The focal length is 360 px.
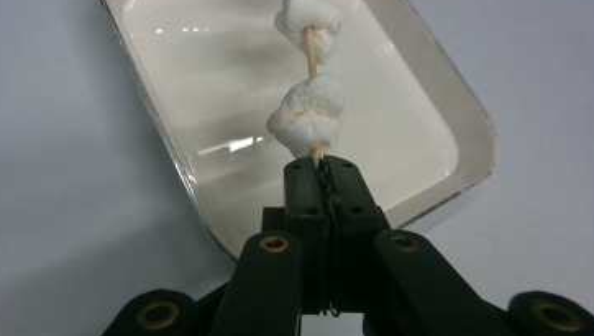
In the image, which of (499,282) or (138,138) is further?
(499,282)

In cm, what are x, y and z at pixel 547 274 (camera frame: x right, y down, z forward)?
(12.4, 5.3, 17.9)

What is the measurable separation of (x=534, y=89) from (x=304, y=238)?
0.24m

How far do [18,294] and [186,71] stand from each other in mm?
98

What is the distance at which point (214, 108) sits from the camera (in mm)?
146

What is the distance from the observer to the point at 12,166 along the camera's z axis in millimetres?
110

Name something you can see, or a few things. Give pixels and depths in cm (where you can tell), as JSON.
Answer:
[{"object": "shallow white tray", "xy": [475, 115], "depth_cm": 18.1}, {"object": "thin wooden skewer", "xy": [312, 54]}]

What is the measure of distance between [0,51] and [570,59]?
35.5cm

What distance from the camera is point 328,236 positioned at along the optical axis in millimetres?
79

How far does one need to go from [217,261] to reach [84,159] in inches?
2.27

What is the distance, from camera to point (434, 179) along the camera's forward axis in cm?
17.4

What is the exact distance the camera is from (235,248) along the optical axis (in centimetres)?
12.5

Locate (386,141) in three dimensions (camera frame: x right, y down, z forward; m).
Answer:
(0.043, -0.013, 0.173)

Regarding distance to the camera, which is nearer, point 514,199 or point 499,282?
point 499,282

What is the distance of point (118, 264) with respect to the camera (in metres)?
0.11

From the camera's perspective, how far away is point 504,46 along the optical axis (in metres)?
0.25

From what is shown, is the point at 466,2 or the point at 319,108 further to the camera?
the point at 466,2

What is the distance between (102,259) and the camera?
109mm
